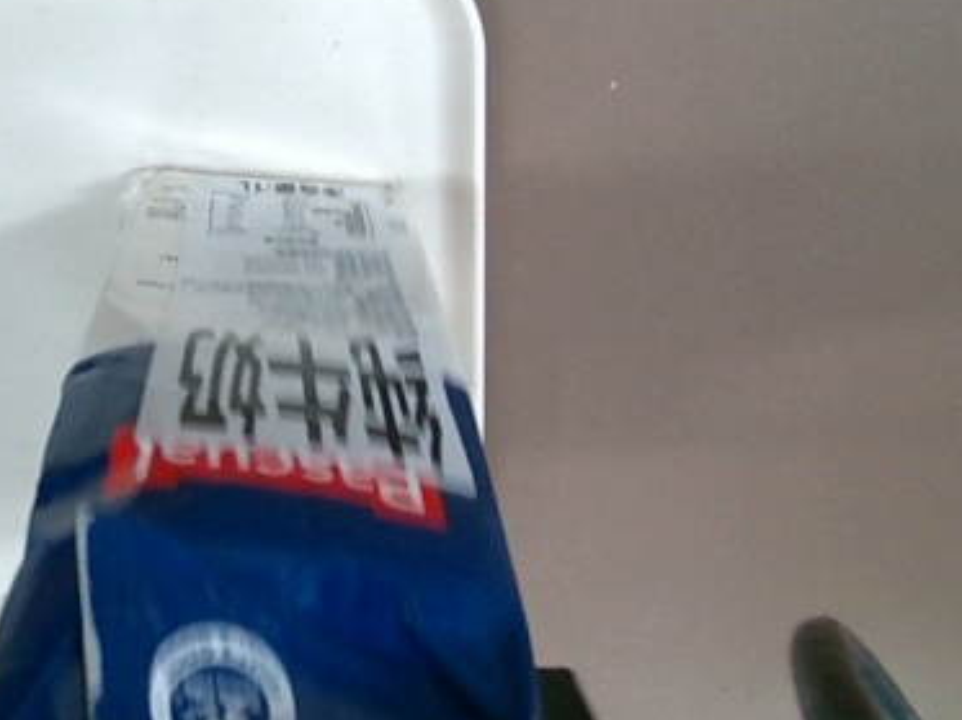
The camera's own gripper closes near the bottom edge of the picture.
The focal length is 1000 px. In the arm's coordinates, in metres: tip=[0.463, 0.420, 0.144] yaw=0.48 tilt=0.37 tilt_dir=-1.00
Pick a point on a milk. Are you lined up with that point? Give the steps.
Milk: pixel (269, 594)
Spot straight below the gripper: (287, 311)
Offset right in the image ≈ 0.000 m
Offset up in the image ≈ 0.053 m (as if seen from straight overhead; perspective puts the point's pixel below the landing spot)
Image right, in the arm's axes = (cos(yaw), sin(yaw)) = (cos(0.48), sin(0.48)) = (0.887, 0.462)
Image up, in the arm's axes = (-sin(yaw), cos(yaw)) = (-0.462, 0.887)
Move = offset right × image right + offset up × image up = 0.000 × (0.887, 0.462) + 0.053 × (-0.462, 0.887) = (-0.024, 0.047) m
Goal = tip + move = (0.463, 0.420) + (-0.024, 0.047) = (0.439, 0.467) m
Length of the move = √((-0.024)² + 0.047²) = 0.053 m
Lined up (within 0.02 m)? 0.053 ≥ 0.02, so no
